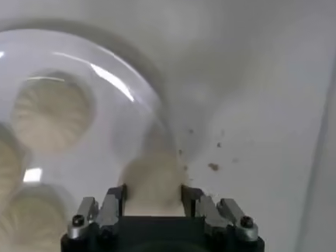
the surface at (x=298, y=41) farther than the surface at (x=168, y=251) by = 243 mm
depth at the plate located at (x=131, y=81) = 293 mm
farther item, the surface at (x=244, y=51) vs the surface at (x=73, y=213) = the surface at (x=244, y=51)
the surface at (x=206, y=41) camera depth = 337 mm
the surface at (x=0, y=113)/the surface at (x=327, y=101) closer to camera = the surface at (x=0, y=113)
